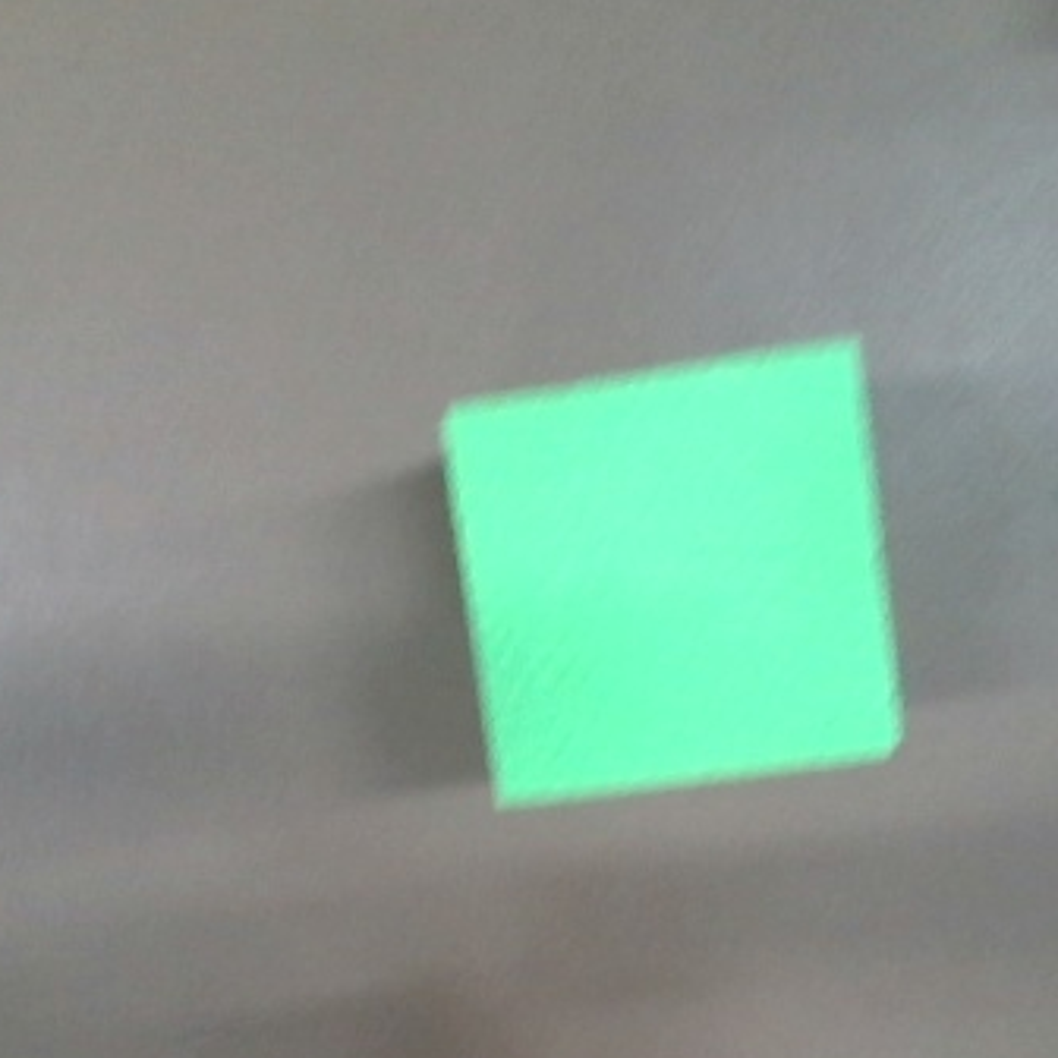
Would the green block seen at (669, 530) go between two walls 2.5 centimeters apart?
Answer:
No.
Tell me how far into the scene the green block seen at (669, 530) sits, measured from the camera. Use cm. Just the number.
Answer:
17.9
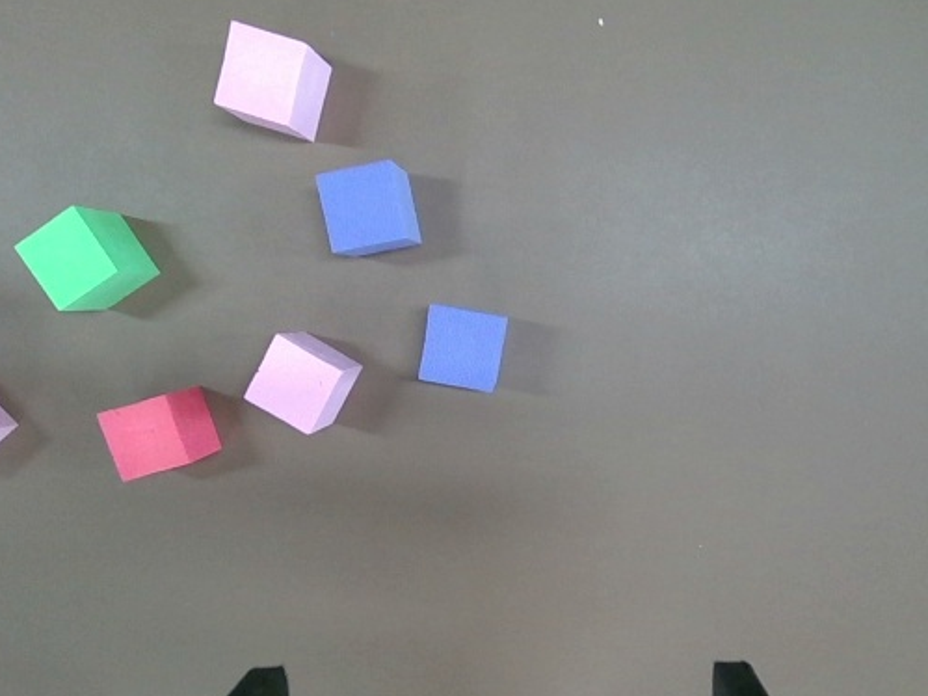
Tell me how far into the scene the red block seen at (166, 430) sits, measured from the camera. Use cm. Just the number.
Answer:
58.5
